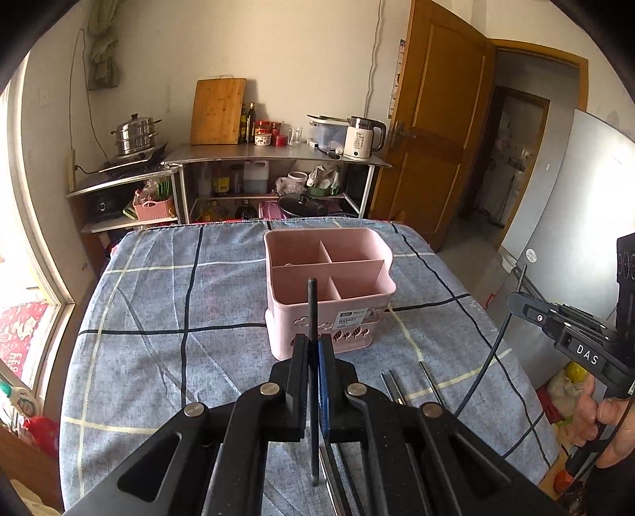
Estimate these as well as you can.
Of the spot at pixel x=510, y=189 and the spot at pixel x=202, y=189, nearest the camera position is the spot at pixel x=202, y=189.
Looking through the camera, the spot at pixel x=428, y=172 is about 1.42 metres away.
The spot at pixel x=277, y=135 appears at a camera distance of 1.31 metres.
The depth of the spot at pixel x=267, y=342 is 0.33 metres.
